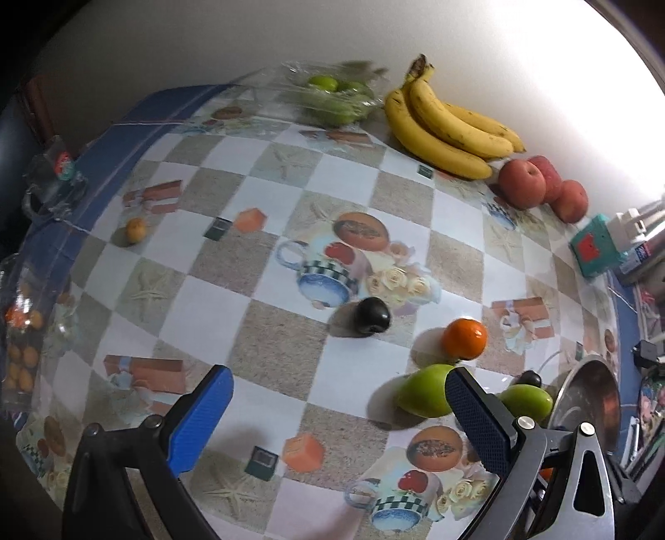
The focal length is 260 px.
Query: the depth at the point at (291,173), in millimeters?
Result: 250 mm
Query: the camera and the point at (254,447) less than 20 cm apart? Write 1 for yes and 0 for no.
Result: 1
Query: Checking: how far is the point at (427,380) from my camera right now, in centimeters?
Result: 15.9 cm
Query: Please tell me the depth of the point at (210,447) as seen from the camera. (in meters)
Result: 0.148 m
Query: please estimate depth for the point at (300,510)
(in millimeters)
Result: 137 mm
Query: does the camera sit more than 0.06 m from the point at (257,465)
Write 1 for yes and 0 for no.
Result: 1
